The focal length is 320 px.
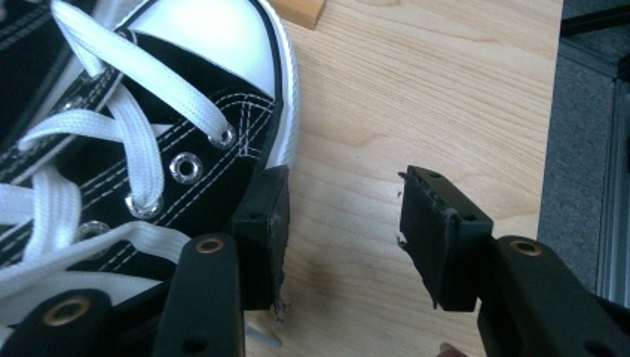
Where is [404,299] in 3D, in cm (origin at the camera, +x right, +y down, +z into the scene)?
(4.1, 5.5, 14.5)

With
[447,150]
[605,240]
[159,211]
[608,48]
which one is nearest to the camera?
[159,211]

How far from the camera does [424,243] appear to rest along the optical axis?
87mm

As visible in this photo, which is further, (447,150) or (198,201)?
(447,150)

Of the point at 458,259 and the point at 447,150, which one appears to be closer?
the point at 458,259

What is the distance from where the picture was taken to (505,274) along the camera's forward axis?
6.3 cm

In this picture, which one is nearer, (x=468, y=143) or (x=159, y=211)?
(x=159, y=211)

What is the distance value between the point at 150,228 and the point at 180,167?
0.025 m

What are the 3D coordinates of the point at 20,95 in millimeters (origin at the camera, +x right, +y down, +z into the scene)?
(-102, -28, 111)

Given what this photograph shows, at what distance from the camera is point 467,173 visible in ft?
0.561

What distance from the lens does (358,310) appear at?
141 mm

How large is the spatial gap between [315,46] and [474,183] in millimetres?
115

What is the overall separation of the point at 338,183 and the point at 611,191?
1.169 metres

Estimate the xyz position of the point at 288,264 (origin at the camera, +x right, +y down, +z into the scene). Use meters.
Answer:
(-0.011, 0.038, 0.143)

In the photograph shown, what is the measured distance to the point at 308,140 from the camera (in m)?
0.164

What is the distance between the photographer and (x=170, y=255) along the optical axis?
0.268 feet

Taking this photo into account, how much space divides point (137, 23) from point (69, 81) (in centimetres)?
3.4

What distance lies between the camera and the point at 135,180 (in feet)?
0.299

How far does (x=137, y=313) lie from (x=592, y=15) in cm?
141.7

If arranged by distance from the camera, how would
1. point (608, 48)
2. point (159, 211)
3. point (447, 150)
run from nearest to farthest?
point (159, 211) → point (447, 150) → point (608, 48)

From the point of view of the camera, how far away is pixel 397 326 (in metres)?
0.141

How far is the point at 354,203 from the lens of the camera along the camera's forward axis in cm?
15.7

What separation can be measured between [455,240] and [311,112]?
0.113 metres
